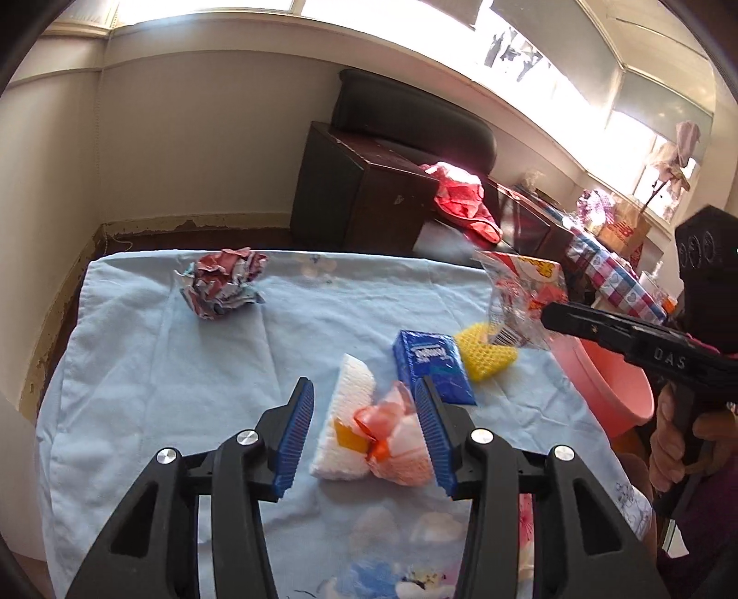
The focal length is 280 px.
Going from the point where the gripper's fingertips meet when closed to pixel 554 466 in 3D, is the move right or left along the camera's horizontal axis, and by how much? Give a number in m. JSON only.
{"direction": "right", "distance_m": 0.052}

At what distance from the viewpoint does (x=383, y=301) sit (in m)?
0.292

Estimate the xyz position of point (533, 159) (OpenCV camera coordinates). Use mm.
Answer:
(1105, -1021, 1445)

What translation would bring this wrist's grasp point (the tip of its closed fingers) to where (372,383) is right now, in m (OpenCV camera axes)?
(0.004, 0.014, 0.062)

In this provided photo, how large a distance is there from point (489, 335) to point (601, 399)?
0.216m

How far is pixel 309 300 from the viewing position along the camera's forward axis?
26.0 centimetres

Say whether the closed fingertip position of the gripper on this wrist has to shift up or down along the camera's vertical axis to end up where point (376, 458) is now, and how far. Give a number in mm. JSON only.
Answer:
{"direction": "down", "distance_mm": 46}

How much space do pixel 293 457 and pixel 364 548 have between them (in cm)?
9.9

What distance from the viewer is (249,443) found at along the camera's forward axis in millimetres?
70

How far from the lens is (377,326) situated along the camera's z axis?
0.861 ft

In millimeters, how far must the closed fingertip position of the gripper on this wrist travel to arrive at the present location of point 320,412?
70

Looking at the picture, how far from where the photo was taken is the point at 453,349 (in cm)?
23.0

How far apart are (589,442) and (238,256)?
15.19 inches

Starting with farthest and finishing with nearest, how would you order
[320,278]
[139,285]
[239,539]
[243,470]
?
[320,278], [139,285], [243,470], [239,539]

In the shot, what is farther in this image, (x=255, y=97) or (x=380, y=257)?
(x=255, y=97)

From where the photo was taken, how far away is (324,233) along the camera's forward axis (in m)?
0.742

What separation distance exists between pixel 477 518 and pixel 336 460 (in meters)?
0.110

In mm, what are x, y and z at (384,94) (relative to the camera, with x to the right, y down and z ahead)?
(64, -806, 819)

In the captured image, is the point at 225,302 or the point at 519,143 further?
the point at 519,143

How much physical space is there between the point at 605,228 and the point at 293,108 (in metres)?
1.874

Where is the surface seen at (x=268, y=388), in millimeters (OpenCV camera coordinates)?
(-68, 52, 184)

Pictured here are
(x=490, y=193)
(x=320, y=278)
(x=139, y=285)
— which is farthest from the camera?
(x=490, y=193)

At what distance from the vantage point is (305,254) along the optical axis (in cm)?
28.5

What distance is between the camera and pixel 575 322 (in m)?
0.138

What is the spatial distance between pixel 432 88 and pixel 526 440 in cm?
133.0

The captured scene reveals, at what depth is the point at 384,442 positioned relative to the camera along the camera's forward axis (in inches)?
5.74
